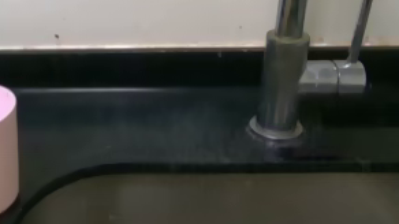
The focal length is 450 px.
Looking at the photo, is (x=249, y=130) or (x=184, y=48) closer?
(x=249, y=130)

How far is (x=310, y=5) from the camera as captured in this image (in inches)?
21.44

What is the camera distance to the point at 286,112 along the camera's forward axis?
0.451 meters

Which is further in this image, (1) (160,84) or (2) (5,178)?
(1) (160,84)

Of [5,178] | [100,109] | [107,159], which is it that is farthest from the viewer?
[100,109]

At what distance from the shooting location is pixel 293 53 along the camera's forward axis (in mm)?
421

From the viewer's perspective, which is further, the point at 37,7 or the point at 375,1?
the point at 375,1

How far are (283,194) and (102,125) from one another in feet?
0.623

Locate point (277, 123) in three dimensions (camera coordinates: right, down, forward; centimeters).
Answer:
(7.4, 1.1, 45.5)

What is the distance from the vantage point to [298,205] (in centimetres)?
41.8

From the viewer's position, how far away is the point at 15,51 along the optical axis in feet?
1.676

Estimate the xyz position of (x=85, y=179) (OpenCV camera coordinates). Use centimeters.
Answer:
(-9.9, 5.9, 38.2)

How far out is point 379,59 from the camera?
567 millimetres

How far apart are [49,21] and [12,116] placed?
0.769 ft

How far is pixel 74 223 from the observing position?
36.9 centimetres

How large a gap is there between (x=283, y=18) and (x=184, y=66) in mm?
154

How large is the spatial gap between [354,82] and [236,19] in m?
0.159

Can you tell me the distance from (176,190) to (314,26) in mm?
280

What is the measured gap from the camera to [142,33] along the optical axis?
0.529 m

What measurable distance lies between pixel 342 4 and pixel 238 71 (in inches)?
5.64

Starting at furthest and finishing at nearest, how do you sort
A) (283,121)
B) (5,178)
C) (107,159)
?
(283,121), (107,159), (5,178)

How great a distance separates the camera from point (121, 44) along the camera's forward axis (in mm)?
532

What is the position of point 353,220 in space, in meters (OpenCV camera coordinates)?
(0.134, 0.096, 0.427)
